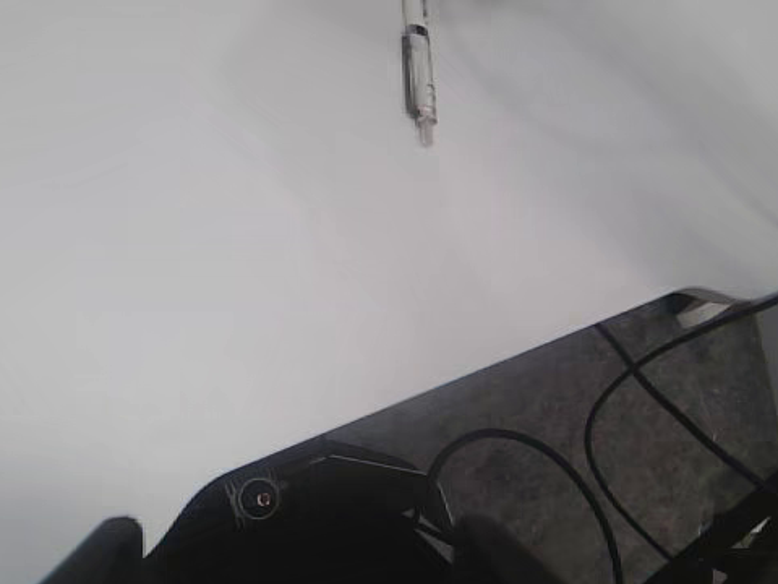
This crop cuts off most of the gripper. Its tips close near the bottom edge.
To grab the pen, do I steer left or right?
A: left B: right
B: right
In the direction the fingers point, how far is the pen ahead of the jaws?
A: 14 in B: 21 in
A: 14 in
Figure out if the end effector must move up or down in its own image frame to point at the pen.
A: down B: up
B: up
